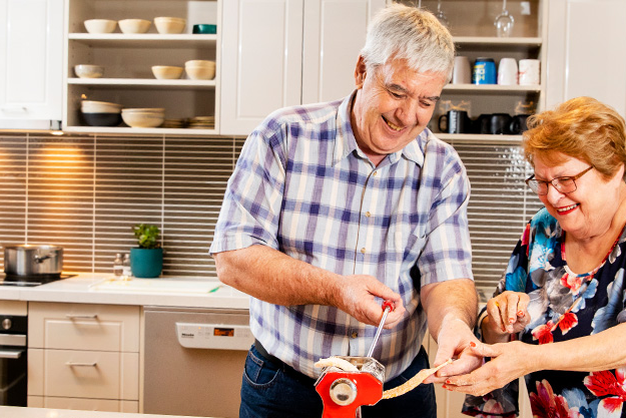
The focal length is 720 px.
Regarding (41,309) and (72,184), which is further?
(72,184)

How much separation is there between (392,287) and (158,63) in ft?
7.98

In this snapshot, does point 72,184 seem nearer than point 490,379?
No

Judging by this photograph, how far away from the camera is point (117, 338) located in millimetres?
3151

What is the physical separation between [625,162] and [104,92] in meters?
2.77

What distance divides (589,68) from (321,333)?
7.08 feet

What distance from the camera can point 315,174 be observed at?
5.78ft

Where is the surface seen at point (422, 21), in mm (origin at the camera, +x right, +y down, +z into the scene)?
(243, -416, 1597)

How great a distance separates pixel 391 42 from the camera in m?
1.59

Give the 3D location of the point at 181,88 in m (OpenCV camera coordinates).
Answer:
(-0.67, -0.61, 3.68)

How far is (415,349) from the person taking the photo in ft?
5.95

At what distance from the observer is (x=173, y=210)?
3.79 m

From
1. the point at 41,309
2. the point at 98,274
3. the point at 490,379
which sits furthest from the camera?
the point at 98,274

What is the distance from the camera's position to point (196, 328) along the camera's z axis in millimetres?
3080

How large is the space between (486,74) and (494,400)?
1.94m

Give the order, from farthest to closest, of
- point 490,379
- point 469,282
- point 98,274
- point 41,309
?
1. point 98,274
2. point 41,309
3. point 469,282
4. point 490,379

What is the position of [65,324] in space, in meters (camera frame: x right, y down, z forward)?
(-1.08, 0.50, 3.16)

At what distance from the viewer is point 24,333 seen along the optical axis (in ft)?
10.4

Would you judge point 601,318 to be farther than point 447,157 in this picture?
No

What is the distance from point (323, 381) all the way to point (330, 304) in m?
0.25

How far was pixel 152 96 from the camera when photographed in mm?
3744

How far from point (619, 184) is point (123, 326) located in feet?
7.29

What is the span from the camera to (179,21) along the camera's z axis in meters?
3.41
